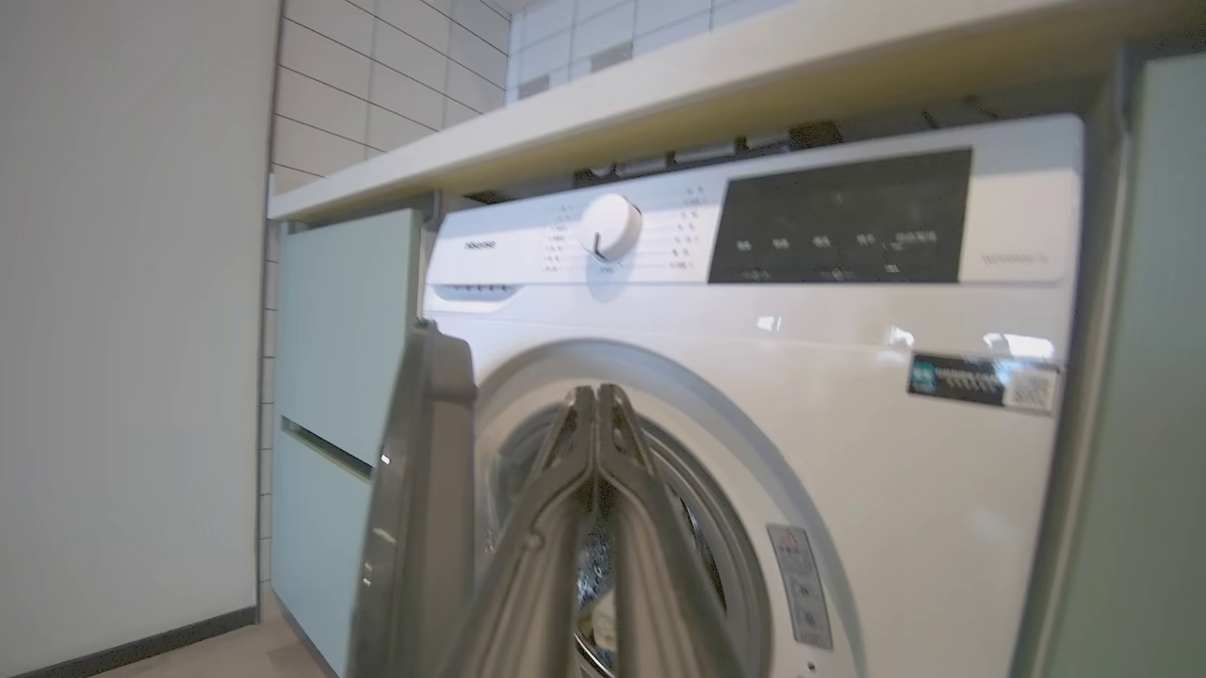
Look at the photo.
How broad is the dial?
2 in
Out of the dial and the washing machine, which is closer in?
the washing machine
